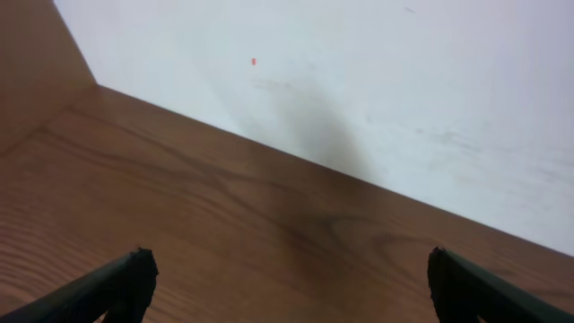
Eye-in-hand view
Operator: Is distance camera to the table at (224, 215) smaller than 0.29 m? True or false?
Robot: false
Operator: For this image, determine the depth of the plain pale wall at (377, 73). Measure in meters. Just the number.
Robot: 0.345
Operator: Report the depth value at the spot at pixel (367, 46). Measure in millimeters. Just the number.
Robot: 326
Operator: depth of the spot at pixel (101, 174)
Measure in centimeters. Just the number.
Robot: 46.4
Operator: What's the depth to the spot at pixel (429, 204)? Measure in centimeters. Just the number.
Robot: 48.6
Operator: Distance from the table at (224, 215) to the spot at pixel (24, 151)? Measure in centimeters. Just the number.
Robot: 35.5
